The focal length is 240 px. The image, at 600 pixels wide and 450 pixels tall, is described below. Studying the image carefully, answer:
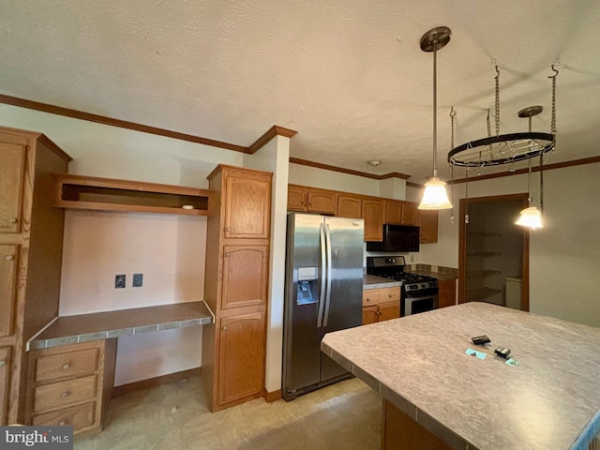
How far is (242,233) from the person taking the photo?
7.08 feet

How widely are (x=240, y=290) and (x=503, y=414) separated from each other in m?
1.80

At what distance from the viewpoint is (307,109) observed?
76.3 inches

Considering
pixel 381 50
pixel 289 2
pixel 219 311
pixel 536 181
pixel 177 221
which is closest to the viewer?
pixel 289 2

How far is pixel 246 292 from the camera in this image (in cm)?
218

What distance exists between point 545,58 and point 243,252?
232 centimetres

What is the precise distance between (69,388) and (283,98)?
8.38 ft

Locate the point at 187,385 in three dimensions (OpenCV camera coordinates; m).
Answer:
(-1.11, 1.58, 2.39)

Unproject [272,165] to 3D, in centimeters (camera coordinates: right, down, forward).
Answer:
(-27, -57, 234)

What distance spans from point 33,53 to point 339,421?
3248 millimetres

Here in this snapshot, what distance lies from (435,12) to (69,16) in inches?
66.7

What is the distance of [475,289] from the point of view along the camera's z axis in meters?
4.50

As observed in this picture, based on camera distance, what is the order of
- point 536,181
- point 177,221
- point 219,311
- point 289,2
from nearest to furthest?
1. point 289,2
2. point 219,311
3. point 177,221
4. point 536,181

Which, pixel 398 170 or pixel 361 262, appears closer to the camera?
pixel 361 262

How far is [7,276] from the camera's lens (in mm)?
1493

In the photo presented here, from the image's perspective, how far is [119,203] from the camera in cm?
220

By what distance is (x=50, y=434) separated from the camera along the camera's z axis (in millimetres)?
1488

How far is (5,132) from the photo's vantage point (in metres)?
1.50

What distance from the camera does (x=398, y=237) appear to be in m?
3.73

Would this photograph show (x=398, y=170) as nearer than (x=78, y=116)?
No

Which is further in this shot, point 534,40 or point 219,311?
point 219,311

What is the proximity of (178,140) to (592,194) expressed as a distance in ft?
15.4

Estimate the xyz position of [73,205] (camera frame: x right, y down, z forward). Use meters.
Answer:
(-1.75, -0.15, 1.88)
